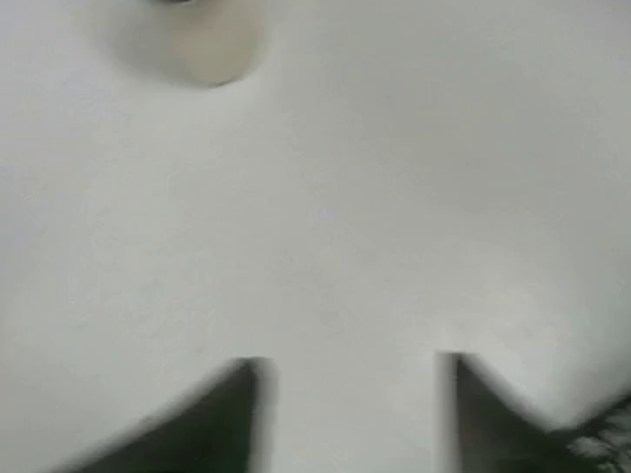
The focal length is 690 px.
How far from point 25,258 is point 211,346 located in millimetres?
130

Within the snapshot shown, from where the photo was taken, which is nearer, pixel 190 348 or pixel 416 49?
pixel 190 348

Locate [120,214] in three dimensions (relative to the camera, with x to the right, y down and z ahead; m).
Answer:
(-0.121, -0.013, 0.445)

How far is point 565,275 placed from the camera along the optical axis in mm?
414

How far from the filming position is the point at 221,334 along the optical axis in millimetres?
417

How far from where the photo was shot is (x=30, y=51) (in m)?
0.485

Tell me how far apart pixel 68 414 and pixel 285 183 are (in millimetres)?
190

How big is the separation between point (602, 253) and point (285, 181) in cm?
20.5

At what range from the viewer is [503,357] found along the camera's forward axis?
1.317ft

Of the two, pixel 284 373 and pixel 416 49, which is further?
pixel 416 49

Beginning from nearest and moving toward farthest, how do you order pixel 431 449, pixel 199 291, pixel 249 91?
pixel 431 449, pixel 199 291, pixel 249 91

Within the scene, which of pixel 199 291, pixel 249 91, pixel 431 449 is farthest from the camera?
pixel 249 91

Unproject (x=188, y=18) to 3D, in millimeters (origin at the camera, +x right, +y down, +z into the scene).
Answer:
(-70, -121, 398)

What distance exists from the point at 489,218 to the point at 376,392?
13.0 centimetres

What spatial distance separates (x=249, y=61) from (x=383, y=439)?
0.854ft

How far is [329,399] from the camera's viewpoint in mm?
400

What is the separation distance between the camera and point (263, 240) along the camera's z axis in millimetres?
433

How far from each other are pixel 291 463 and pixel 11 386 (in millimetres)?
171

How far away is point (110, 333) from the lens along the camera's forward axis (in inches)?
16.59

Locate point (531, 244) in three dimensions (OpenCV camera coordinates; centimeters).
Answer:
(13.5, 0.5, 42.2)

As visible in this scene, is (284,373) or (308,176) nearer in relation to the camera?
(284,373)

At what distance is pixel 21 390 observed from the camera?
0.414 metres

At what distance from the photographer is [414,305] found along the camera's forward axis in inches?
16.33
